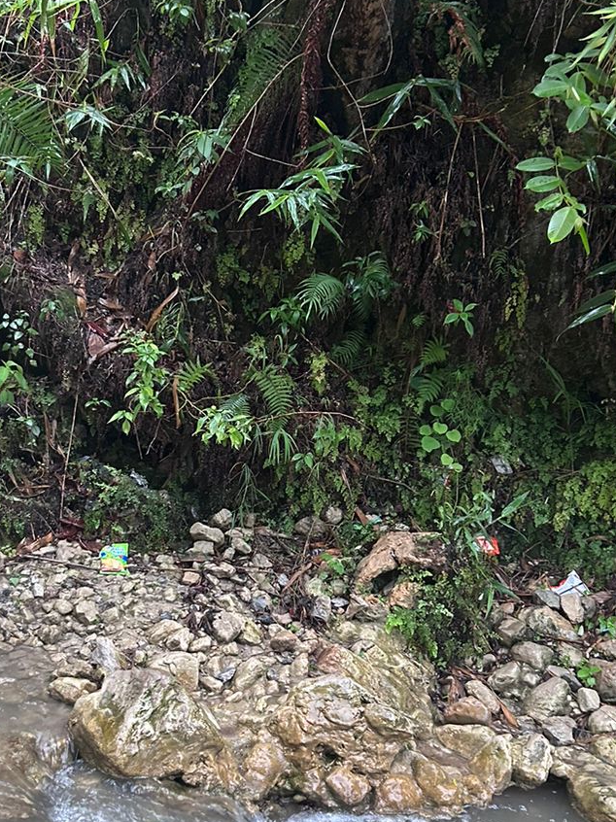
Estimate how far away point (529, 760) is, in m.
3.506
